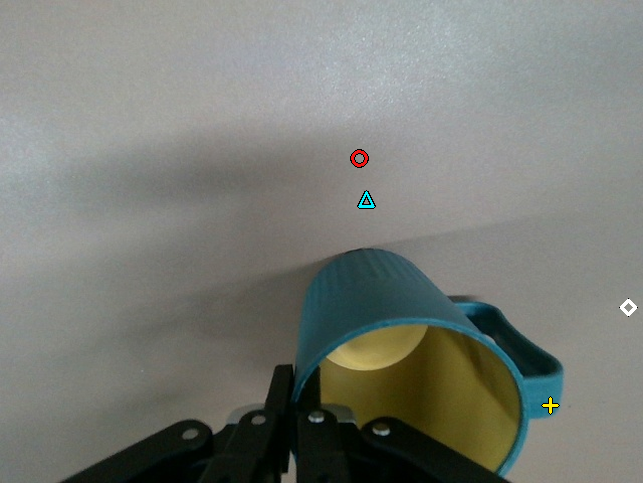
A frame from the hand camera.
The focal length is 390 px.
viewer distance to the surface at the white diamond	225 mm
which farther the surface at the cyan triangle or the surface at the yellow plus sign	the surface at the cyan triangle
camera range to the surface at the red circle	195 mm
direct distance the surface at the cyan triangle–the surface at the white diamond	169 mm
